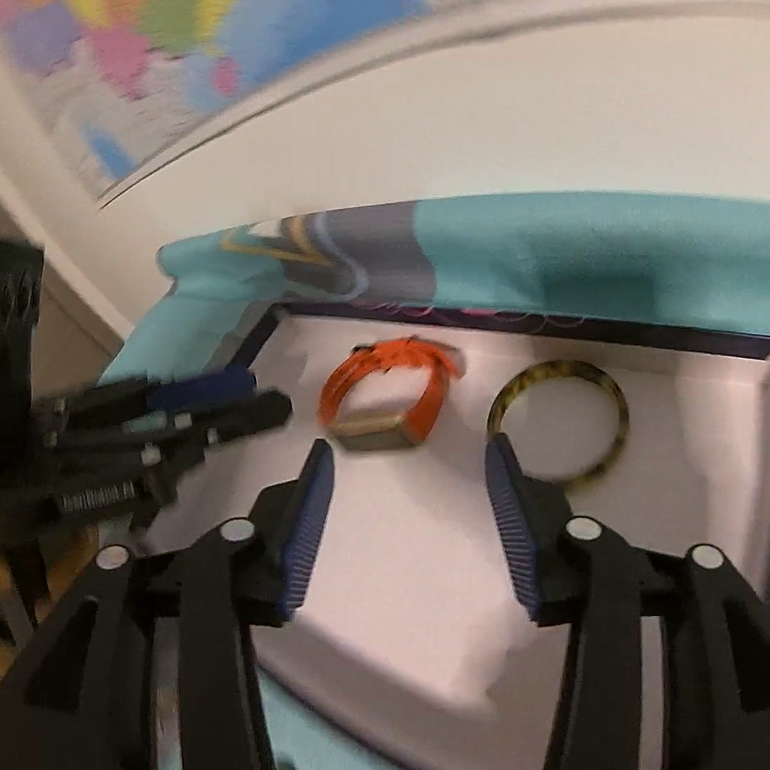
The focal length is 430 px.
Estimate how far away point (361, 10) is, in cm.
17.4
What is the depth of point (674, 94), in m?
0.140
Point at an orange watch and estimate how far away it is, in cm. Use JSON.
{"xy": [367, 429], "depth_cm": 19.2}
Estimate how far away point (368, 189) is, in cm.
28.4
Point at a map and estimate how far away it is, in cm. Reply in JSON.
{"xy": [192, 17], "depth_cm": 20.6}
